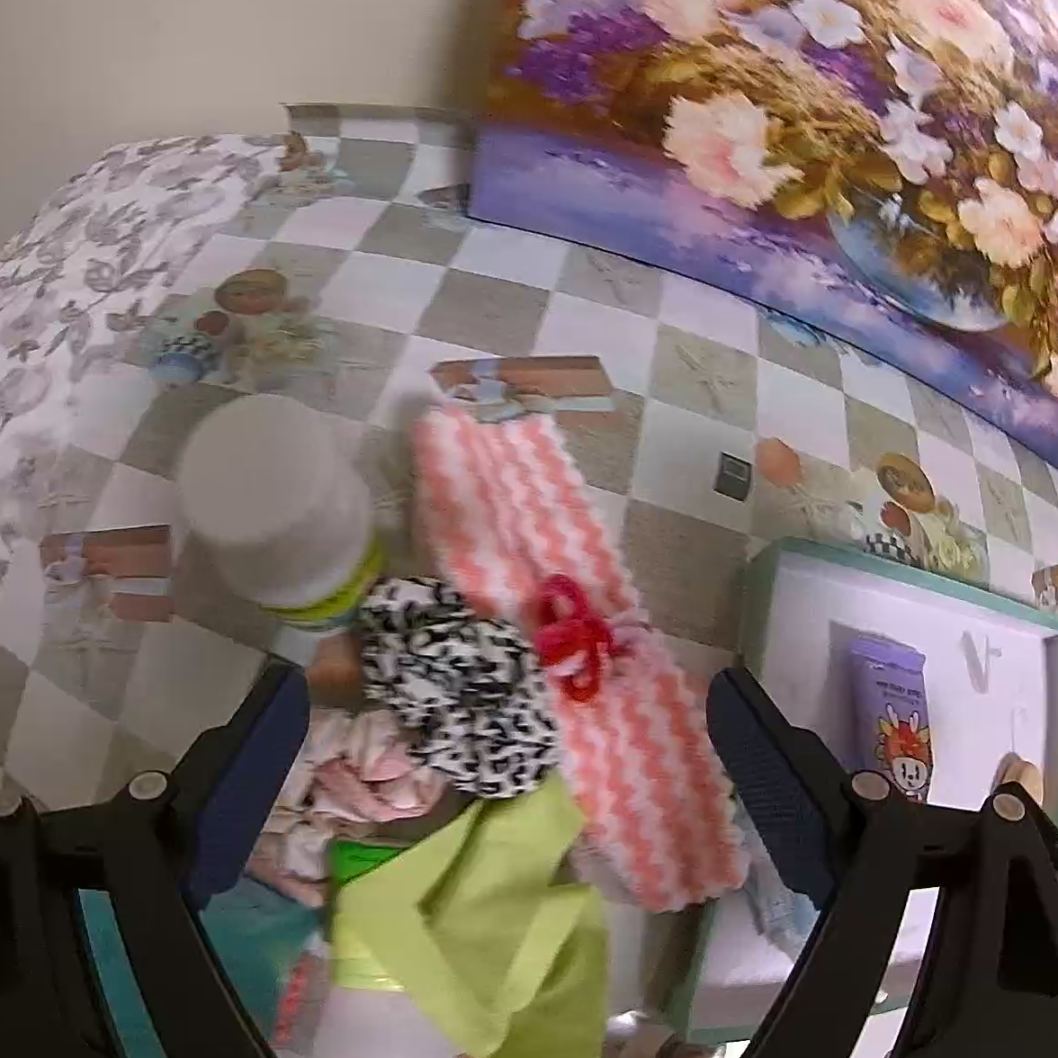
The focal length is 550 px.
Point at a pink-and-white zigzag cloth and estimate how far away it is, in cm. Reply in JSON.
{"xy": [663, 790], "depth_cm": 20.1}
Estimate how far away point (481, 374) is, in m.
0.29
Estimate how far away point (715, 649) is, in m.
0.24
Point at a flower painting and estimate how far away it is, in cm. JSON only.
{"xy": [822, 130], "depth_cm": 22.6}
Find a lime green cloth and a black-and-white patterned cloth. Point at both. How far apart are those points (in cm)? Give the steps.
Lime green cloth: pixel (479, 920), depth ≈ 16.0 cm
Black-and-white patterned cloth: pixel (458, 682), depth ≈ 17.8 cm
Difference across the image ≈ 9.0 cm
Depth difference = 17.8 − 16.0 = 1.8 cm
Straight-line distance = √(difference across the image² + depth difference²) = √(9.0² + 1.8²) = 9.2 cm
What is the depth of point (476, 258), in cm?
32.4
